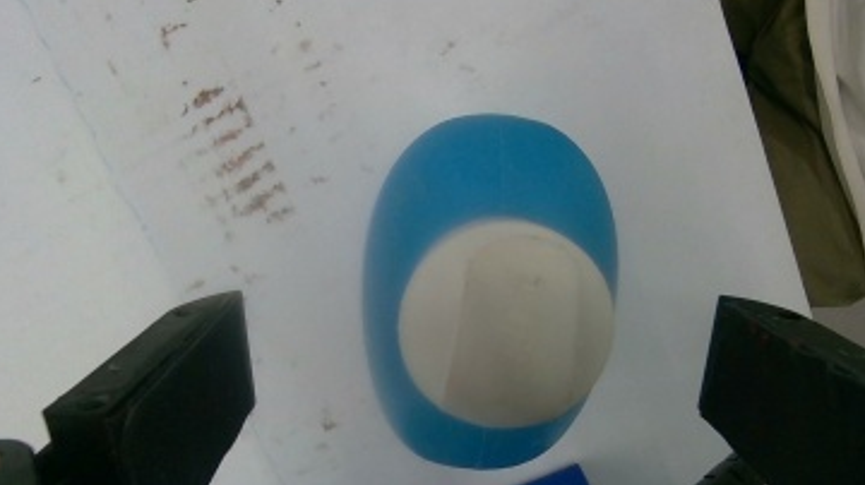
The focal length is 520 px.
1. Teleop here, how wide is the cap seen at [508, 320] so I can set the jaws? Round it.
3 cm
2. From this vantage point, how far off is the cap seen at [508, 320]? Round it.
7 cm
